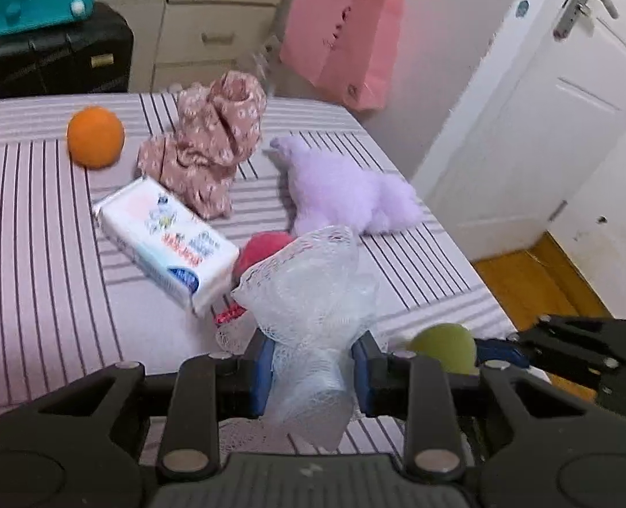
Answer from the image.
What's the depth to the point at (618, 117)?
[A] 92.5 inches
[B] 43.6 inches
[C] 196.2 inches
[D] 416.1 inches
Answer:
[B] 43.6 inches
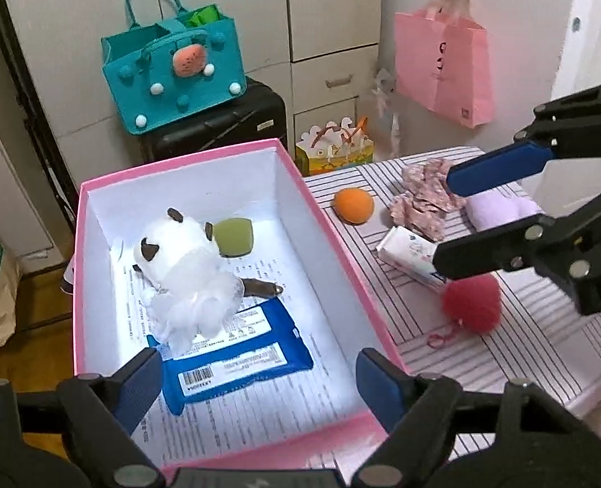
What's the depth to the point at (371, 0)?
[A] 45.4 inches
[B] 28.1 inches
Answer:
[A] 45.4 inches
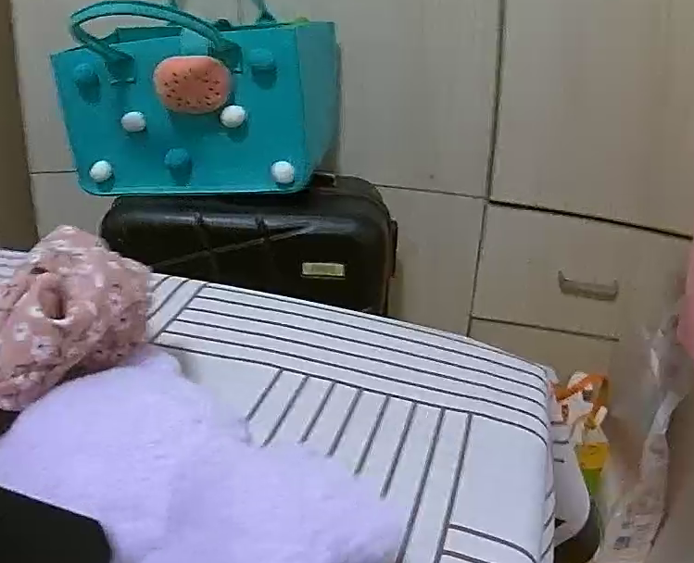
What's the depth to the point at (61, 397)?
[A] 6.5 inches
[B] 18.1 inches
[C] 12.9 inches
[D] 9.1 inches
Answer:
[A] 6.5 inches
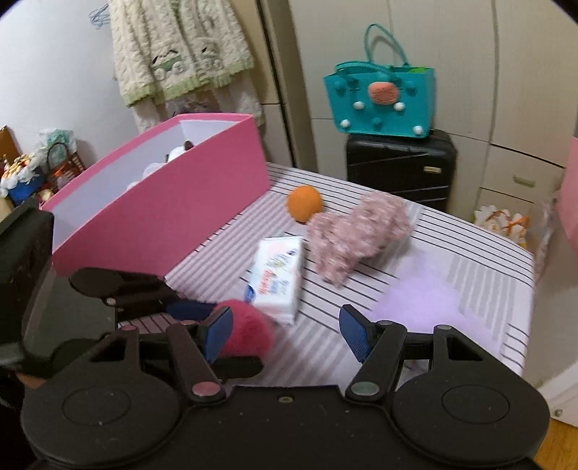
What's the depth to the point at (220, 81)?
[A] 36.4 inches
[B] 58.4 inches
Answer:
[A] 36.4 inches
